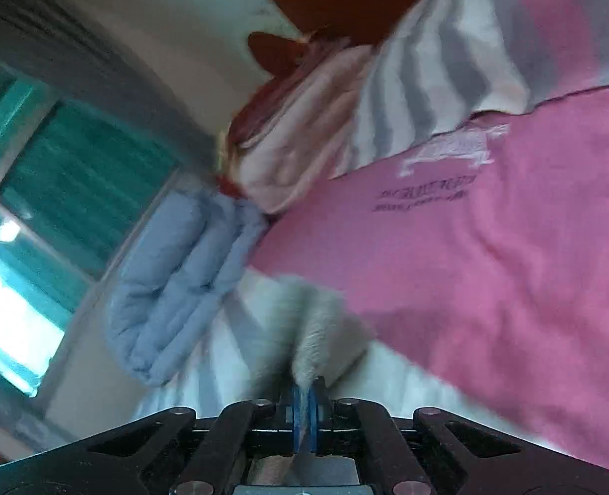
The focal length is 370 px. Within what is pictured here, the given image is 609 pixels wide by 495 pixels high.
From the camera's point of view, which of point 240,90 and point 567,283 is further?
point 240,90

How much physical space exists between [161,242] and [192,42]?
1.27 metres

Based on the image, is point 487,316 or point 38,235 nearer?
point 487,316

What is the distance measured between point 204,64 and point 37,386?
1.95 metres

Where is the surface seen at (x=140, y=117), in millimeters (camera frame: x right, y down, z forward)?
(-786, -650, 1605)

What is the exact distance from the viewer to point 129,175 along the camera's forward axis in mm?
1771

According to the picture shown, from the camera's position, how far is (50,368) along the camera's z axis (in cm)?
153.5

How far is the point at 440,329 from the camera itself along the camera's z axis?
213mm

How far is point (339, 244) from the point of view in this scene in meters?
0.46

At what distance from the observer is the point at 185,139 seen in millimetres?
1679

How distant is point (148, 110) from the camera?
63.77 inches

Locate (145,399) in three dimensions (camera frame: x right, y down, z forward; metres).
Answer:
(-0.536, 0.495, 1.086)

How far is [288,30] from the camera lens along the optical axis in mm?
1066

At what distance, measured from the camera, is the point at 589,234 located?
0.501ft

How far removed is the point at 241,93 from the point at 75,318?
143.6 centimetres

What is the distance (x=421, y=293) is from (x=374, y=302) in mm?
56

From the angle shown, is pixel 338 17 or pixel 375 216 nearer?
pixel 375 216

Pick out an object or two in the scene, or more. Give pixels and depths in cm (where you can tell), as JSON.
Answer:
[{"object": "pants", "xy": [311, 318]}, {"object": "striped pillow", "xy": [502, 40], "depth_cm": 29.5}]
